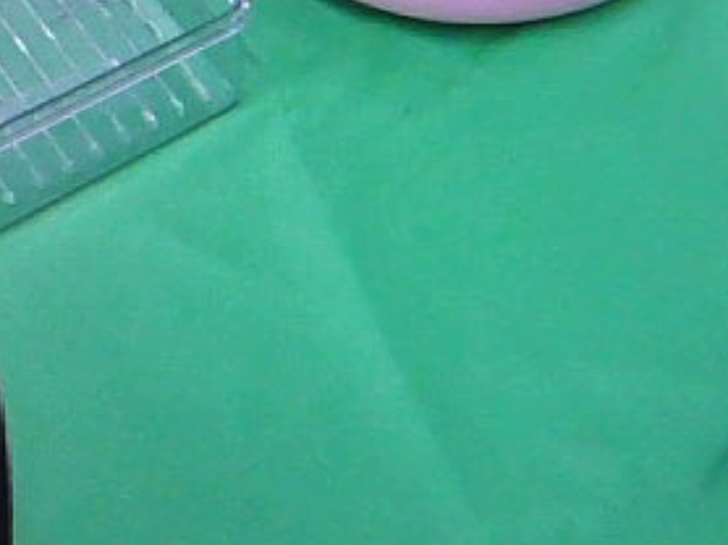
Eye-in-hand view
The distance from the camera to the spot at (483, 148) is 17.7 inches.
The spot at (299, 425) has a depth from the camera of 15.6 inches.
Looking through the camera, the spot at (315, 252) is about 16.9 inches away.
